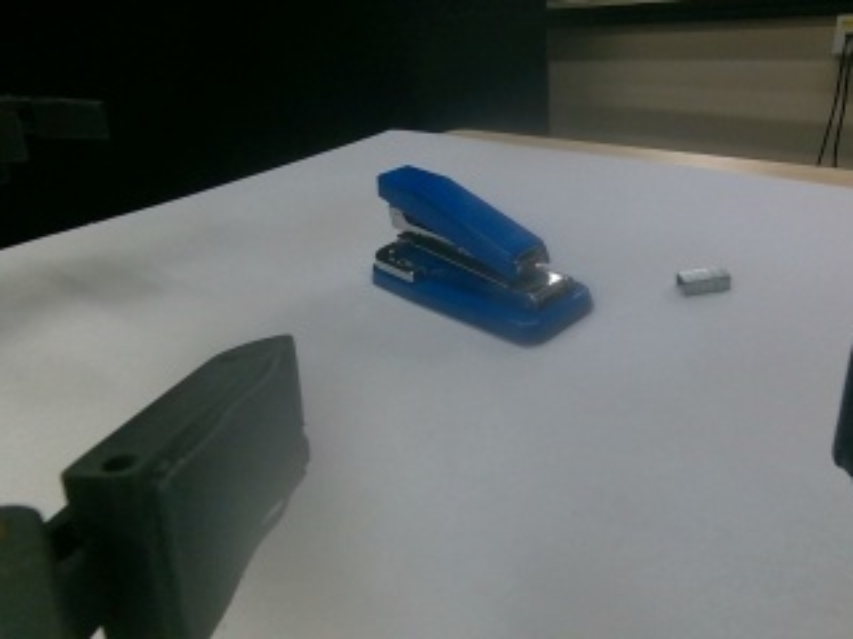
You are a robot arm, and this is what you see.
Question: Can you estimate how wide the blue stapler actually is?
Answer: I'd say 5.5 cm.

